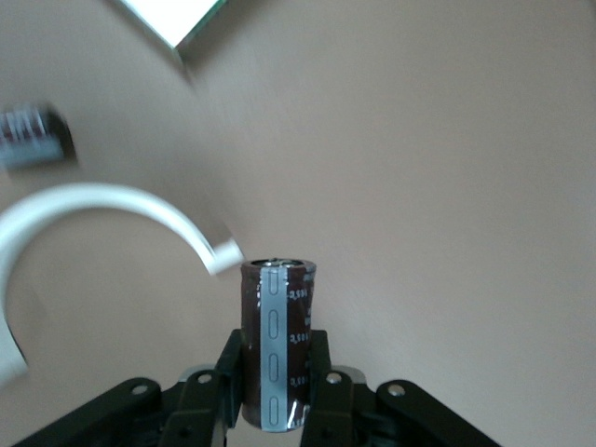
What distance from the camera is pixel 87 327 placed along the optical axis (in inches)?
10.21

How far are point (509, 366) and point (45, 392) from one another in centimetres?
36.6

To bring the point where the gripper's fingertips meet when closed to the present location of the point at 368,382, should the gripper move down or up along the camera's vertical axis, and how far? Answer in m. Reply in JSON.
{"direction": "down", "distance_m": 0.063}

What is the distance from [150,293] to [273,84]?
0.580 ft

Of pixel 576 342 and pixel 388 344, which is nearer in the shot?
pixel 388 344

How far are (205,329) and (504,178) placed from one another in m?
0.263

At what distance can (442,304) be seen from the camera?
0.957ft

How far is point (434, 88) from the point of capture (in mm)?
275

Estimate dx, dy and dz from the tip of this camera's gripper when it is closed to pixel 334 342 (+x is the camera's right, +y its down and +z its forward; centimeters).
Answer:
(3.7, 2.8, 11.9)

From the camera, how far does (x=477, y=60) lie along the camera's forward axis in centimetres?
27.7

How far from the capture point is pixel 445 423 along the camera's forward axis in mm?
95

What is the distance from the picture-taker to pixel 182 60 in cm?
24.9

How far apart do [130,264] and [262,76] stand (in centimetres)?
16.5

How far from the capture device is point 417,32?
270mm

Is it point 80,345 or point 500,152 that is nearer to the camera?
point 80,345

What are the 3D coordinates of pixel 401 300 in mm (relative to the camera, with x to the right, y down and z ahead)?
(80, 58, 287)

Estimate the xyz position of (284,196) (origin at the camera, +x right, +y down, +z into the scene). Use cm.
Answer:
(-1.2, -2.3, 26.9)

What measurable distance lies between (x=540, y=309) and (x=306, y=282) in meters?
0.266

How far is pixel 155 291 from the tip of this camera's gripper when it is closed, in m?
0.139

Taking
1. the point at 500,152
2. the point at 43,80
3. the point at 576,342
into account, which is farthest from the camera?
the point at 576,342

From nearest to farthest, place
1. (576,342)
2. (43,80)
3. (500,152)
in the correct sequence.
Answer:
(43,80) → (500,152) → (576,342)

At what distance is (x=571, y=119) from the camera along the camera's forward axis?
0.291 meters

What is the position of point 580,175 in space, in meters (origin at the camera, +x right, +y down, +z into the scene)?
(0.231, -0.043, 0.296)

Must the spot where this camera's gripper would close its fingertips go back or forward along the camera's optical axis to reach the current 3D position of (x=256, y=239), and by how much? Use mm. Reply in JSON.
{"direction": "forward", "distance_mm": 105}

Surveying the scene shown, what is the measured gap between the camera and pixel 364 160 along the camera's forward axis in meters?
0.274

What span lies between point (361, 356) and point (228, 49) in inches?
9.91

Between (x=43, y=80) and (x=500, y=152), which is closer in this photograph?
(x=43, y=80)
